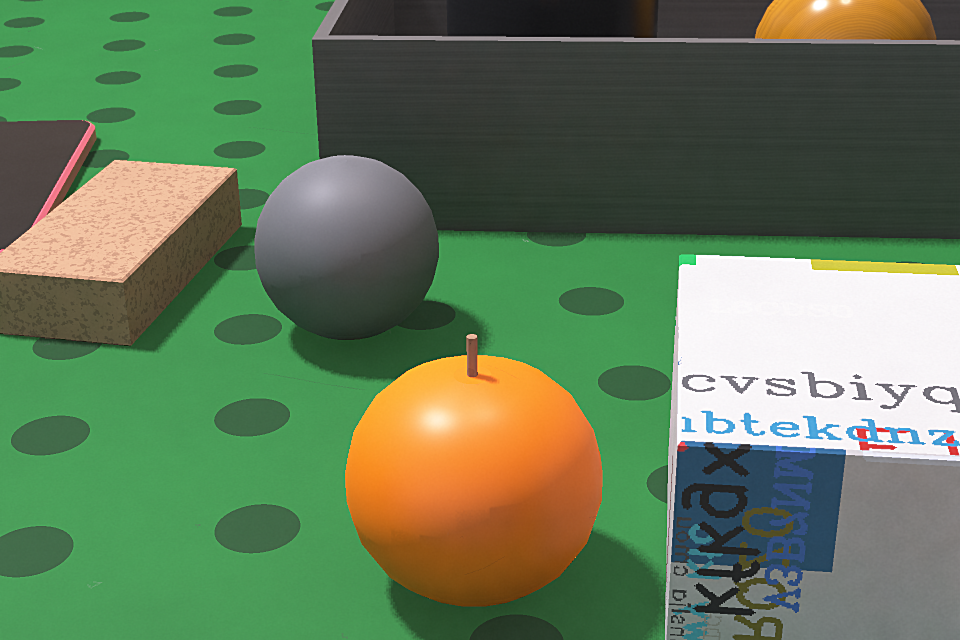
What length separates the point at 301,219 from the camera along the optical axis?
0.456 m

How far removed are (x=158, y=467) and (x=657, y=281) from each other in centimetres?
19.6

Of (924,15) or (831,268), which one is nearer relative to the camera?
(831,268)

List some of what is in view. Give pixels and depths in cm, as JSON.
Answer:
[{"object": "box", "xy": [117, 251], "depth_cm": 49.6}]

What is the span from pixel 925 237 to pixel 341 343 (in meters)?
0.229

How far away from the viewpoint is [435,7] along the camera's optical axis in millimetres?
730

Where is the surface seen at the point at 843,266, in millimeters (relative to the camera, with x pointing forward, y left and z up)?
(385, -94, 14)

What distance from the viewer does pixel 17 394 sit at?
1.508ft

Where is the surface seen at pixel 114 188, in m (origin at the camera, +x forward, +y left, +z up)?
(0.547, 0.135, 0.049)

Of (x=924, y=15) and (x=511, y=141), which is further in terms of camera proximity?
(x=924, y=15)

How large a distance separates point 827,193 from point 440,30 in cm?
25.4

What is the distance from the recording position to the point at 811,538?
0.314 metres

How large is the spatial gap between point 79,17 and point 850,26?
464 mm

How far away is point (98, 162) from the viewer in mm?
642

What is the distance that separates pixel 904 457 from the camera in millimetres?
303

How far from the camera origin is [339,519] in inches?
15.62

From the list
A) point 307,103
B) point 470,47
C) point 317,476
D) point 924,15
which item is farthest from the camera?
point 307,103

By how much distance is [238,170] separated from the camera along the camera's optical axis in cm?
63.1
